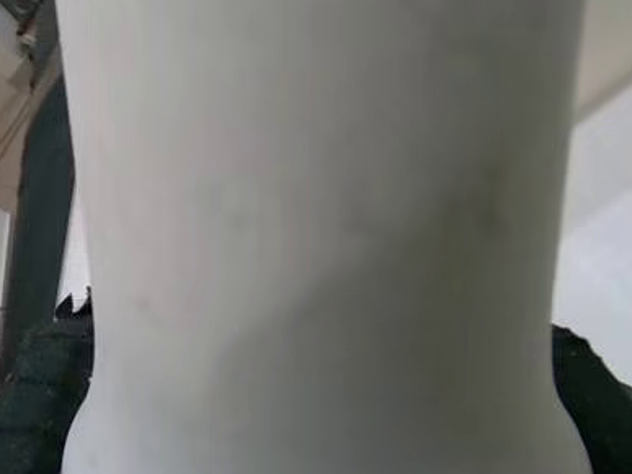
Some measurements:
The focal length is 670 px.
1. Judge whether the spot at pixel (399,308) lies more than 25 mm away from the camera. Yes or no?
Yes.
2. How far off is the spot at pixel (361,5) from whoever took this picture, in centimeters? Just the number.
4.9
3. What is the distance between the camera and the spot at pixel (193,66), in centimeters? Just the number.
5.2
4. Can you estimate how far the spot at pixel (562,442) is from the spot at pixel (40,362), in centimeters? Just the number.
5.5
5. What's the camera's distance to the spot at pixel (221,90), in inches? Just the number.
2.0
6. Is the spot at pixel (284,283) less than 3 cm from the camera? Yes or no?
No.
